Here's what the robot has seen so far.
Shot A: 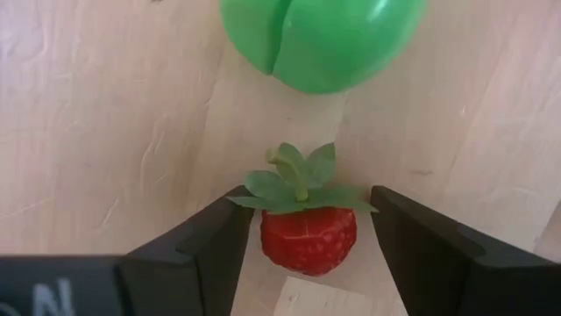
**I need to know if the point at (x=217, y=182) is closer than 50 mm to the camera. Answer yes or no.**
No.

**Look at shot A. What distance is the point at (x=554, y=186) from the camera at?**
111 mm or so.

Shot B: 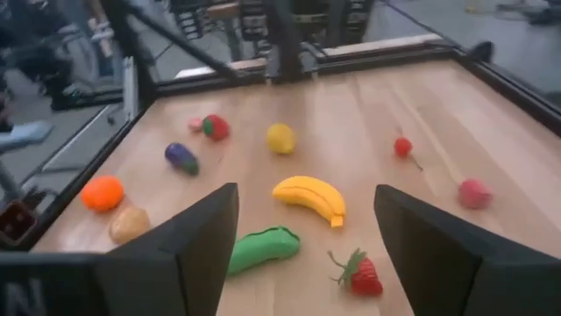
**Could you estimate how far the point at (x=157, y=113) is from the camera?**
It's roughly 650 mm from the lens.

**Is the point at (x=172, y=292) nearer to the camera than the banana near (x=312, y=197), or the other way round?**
The point at (x=172, y=292), I think.

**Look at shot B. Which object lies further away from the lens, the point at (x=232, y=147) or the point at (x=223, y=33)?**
I'd go with the point at (x=223, y=33).

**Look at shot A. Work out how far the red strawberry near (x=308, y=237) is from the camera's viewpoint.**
About 90 mm.

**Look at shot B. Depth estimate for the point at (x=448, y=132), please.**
Roughly 431 mm from the viewpoint.

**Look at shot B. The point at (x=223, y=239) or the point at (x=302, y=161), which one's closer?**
It's the point at (x=223, y=239).

